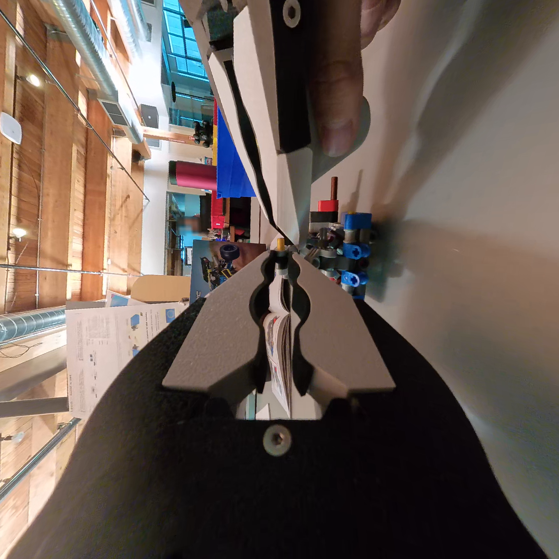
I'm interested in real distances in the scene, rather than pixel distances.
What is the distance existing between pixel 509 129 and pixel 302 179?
75 mm

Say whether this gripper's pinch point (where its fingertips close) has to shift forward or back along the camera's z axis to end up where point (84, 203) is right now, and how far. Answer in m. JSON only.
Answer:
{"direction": "forward", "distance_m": 4.700}

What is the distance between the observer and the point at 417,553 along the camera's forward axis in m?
0.037

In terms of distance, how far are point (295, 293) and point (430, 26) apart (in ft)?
0.490

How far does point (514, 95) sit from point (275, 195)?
0.093m

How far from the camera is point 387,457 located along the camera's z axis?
0.047 meters

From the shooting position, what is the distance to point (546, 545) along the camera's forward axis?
0.071 meters

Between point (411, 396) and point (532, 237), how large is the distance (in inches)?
2.63

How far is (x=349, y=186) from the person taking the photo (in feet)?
0.609

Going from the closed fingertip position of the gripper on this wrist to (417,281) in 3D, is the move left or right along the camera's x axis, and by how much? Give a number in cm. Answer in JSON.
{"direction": "right", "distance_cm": 7.1}

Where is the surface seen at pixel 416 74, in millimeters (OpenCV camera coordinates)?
(73, -109, 125)

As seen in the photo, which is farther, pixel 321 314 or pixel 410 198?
pixel 410 198

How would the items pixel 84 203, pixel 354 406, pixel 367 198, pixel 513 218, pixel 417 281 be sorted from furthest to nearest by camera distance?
1. pixel 84 203
2. pixel 367 198
3. pixel 417 281
4. pixel 513 218
5. pixel 354 406

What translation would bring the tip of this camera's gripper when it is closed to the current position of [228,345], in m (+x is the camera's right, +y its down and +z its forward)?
(-0.017, 0.036, -0.077)

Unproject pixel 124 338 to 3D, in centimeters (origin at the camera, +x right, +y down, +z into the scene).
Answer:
(-36.5, 13.9, 55.3)

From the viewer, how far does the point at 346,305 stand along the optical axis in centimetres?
9.3

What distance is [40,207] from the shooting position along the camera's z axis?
143.96 inches

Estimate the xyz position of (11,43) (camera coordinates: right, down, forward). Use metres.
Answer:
(-3.063, -2.697, 2.680)

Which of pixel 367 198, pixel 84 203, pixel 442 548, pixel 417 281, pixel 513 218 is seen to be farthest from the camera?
pixel 84 203

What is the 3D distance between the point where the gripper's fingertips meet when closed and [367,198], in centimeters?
7.4

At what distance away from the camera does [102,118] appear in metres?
4.832

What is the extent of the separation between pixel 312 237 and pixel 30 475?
573.1 centimetres

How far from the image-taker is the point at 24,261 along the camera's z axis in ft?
11.023

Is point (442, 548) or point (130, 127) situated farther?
point (130, 127)

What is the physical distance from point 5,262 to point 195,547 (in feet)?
13.427

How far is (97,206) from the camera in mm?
4935
